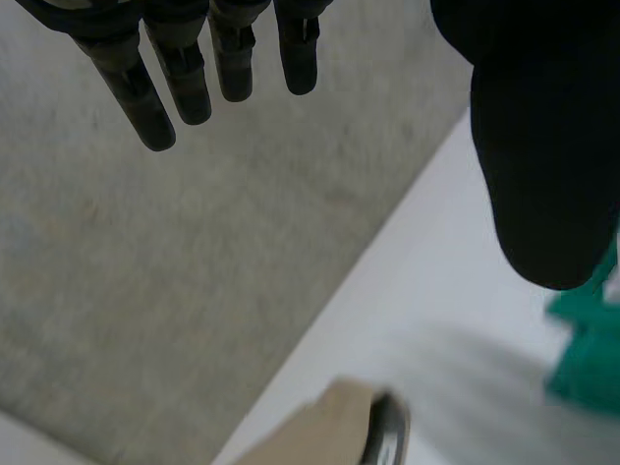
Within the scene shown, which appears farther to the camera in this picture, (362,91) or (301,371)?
(362,91)

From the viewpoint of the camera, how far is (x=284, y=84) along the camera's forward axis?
0.68 m

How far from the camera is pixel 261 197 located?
0.67 meters

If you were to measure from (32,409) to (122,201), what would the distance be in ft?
1.16

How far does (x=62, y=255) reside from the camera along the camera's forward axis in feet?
1.98

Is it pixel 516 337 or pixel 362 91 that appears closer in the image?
pixel 516 337

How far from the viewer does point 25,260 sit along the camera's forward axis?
1.941 feet

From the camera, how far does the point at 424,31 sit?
74.1 centimetres

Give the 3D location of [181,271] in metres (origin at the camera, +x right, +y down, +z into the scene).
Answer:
(-0.215, 0.066, 0.644)

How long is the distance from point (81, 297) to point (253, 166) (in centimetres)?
34.9

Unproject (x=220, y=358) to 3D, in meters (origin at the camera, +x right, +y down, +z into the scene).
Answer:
(-0.154, 0.216, 0.660)

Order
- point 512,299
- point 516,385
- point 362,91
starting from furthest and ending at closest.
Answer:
1. point 362,91
2. point 512,299
3. point 516,385

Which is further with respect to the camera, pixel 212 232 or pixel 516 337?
pixel 212 232

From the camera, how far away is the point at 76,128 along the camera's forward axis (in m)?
0.61

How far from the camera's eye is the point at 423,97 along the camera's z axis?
742 mm

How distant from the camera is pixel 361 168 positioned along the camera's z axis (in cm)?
71.4

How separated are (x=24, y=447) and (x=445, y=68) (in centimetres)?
95.3

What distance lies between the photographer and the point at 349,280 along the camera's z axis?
0.68m

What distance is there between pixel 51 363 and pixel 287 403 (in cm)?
38.0

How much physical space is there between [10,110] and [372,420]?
0.67 meters

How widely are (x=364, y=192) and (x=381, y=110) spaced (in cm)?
15.7

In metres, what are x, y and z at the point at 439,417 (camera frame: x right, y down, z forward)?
(0.102, 0.146, 0.301)

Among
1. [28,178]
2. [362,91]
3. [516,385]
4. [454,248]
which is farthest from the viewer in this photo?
[362,91]
